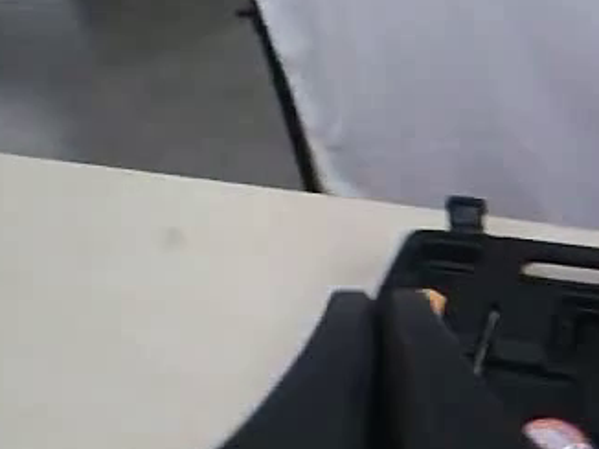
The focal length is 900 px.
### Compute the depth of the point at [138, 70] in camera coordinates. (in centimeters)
about 273.3 cm

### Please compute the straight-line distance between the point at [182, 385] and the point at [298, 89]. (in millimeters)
about 711 mm

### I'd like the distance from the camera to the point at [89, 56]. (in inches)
about 114.3 in

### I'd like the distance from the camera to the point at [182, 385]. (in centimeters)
about 62.5 cm

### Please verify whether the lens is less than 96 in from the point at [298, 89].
yep

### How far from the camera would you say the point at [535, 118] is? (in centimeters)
about 111.4 cm

